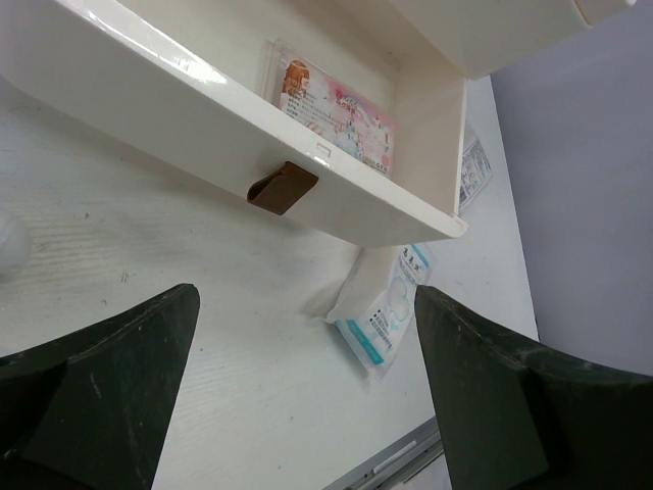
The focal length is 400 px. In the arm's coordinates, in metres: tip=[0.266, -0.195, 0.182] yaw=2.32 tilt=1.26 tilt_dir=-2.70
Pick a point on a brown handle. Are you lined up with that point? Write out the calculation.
Brown handle: at (275, 193)
Where the gripper would land if it went straight down: (143, 319)
Error right in the image ≈ 0.018 m
Error up in the image ≈ 0.059 m
Image right, in the arm's axes = (cos(yaw), sin(yaw)) = (cos(2.32), sin(2.32)) = (-0.681, 0.732)
Image up, in the arm's axes = (-sin(yaw), cos(yaw)) = (-0.732, -0.681)
Move = error right × image right + error up × image up = 0.018 × (-0.681, 0.732) + 0.059 × (-0.732, -0.681) = (-0.055, -0.027) m
New position = tip + move = (0.266, -0.195) + (-0.055, -0.027) = (0.211, -0.222) m
Length of the move = √((-0.055)² + (-0.027)²) = 0.061 m
Lined up (within 0.02 m)? 0.061 ≥ 0.02, so no
